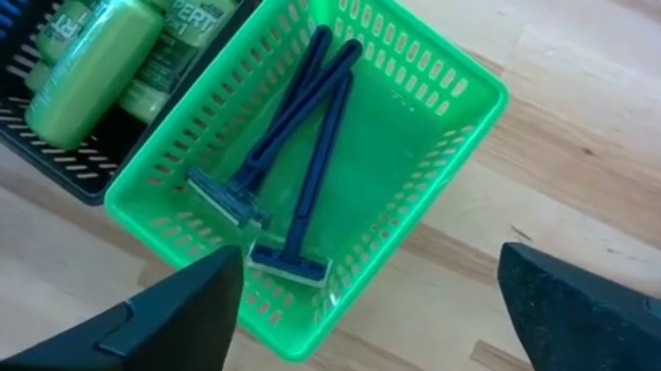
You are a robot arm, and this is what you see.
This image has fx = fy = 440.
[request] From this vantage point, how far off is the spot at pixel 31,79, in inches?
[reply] 9.5
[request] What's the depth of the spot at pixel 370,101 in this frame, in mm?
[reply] 251
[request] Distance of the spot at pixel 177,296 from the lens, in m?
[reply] 0.076
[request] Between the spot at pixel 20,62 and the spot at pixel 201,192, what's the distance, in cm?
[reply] 13.0
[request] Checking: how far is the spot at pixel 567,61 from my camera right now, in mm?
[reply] 253
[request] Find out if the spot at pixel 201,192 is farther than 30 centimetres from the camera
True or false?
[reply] false
